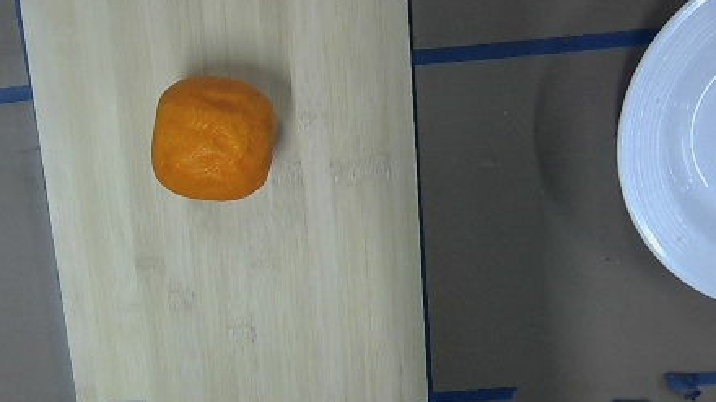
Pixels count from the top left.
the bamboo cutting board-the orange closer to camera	orange
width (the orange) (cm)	6.8
